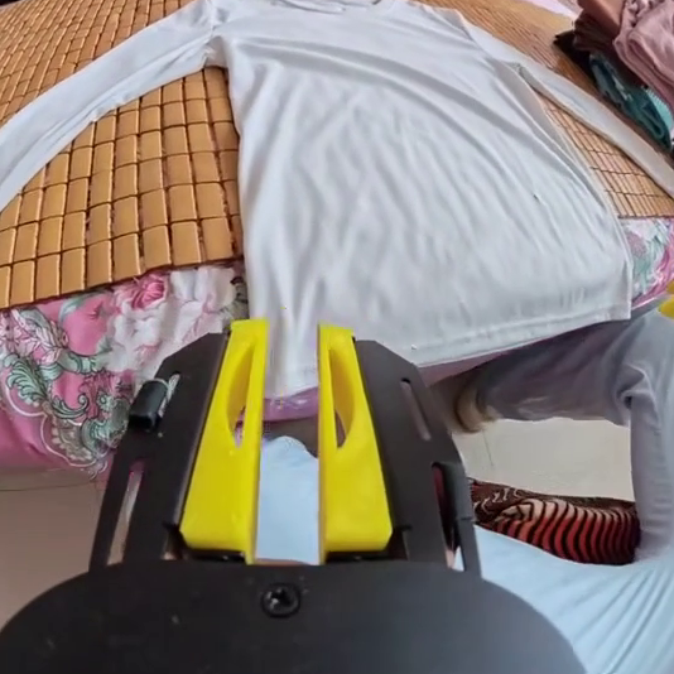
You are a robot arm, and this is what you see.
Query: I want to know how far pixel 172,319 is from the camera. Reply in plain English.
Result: The estimated depth of pixel 172,319 from the camera is 22.7 centimetres.
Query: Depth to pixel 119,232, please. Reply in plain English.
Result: Pixel 119,232 lies at roughly 23.4 centimetres from the camera.
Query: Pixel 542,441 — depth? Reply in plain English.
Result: The camera is separated from pixel 542,441 by 91.3 centimetres.
